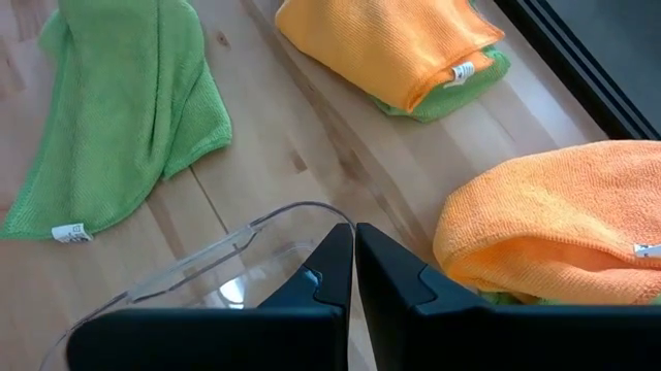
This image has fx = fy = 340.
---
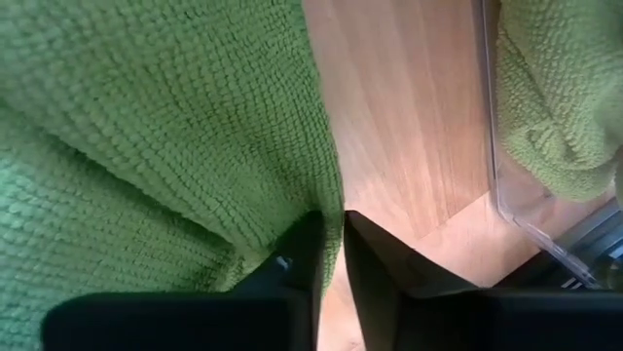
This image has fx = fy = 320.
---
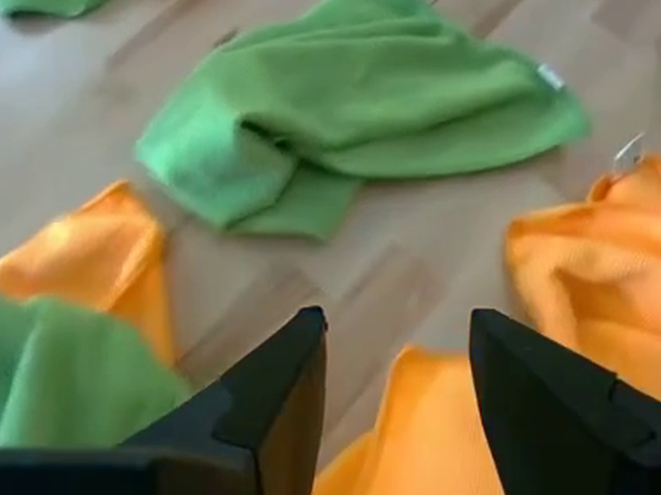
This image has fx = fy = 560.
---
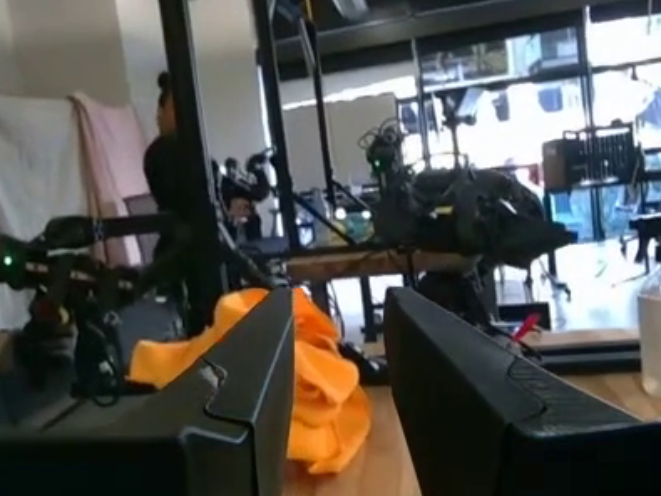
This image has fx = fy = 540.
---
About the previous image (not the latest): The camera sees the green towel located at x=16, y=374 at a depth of 24.7 centimeters.
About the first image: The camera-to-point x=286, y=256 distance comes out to 27.7 centimeters.
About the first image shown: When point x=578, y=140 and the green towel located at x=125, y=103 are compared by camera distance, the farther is point x=578, y=140.
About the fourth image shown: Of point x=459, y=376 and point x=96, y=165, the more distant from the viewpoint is point x=96, y=165.
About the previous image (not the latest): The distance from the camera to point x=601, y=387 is 7.1 centimeters.
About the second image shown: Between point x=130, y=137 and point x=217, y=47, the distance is 3.0 centimeters.
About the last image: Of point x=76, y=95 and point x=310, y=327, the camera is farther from point x=76, y=95.
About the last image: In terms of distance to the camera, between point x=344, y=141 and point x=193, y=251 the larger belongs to point x=344, y=141.
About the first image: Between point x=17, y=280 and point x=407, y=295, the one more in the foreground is point x=407, y=295.
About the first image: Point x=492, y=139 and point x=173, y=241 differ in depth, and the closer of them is point x=173, y=241.
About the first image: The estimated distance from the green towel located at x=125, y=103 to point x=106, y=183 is 6.7 centimeters.
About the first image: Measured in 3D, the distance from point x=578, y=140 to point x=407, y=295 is 35.6 centimeters.
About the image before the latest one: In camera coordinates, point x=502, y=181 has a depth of 34.4 centimeters.
